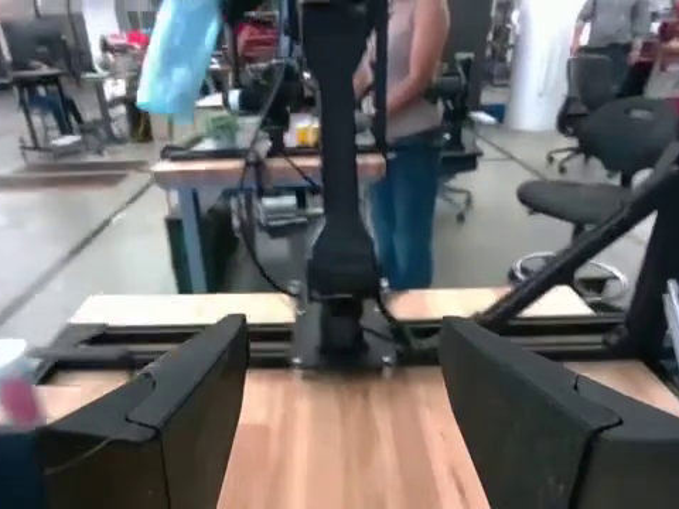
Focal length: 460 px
From the camera's viewpoint, is pixel 212,286 closer in than pixel 3,267? Reply YES or NO. -> YES
Is it the case that pixel 44,190 is closer to the camera than pixel 144,243? Reply YES or NO. -> NO
If I'm looking through this camera, how far away is pixel 442,300, in m? Just the number. -> 0.7
What's the distance to pixel 610,136 from the camera position, in m? Just the number. -> 1.8
Give an estimate of the distance between pixel 518,385 and pixel 3,267. Give it in m. Just the number. -> 3.3
Now find how far pixel 442,300 is from pixel 144,243. Give it in m. Just the number. -> 2.6
